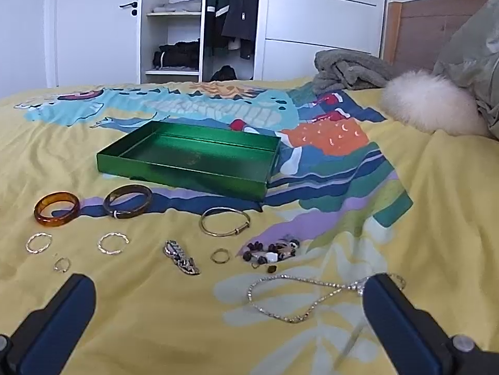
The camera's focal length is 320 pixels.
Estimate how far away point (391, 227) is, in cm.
35.9
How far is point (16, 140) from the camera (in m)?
0.67
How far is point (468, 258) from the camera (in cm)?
23.8
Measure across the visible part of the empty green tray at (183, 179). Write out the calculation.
True size ≈ 31.6 cm
Edge pixels: (111, 144), (273, 170)
Size in pixels = √((273 - 111)² + (170 - 144)²) = 164 px
